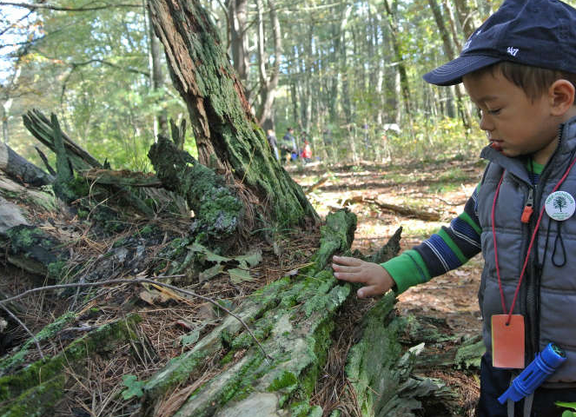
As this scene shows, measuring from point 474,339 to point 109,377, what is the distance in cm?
178

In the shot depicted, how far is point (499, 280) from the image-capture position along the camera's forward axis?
4.95 feet

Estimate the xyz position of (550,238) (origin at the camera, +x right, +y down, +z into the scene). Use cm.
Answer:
(91, 10, 140)

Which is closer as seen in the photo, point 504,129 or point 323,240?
point 504,129

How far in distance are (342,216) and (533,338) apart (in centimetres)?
130

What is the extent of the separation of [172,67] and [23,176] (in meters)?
1.38

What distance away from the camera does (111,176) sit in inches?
103

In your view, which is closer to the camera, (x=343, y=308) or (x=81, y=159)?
(x=343, y=308)

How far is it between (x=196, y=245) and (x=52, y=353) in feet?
2.58

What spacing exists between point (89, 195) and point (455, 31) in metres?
9.94

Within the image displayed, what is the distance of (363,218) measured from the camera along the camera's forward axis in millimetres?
6188

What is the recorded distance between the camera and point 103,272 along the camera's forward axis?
207 cm

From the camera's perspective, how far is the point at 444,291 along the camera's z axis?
3.95m

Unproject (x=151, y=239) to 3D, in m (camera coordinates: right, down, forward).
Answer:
(-0.74, 0.17, 2.27)

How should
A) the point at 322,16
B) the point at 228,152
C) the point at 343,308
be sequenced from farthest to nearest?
the point at 322,16, the point at 228,152, the point at 343,308

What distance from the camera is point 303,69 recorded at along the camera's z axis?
32.5 m

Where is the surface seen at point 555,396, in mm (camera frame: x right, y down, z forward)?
(940, 660, 1410)

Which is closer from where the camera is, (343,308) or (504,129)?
(504,129)

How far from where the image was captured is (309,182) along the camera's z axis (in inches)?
415

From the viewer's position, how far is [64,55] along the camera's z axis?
20470 millimetres

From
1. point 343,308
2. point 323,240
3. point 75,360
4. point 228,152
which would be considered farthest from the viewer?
point 228,152

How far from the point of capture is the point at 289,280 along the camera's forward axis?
1.91m

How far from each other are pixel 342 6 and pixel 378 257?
34.3m
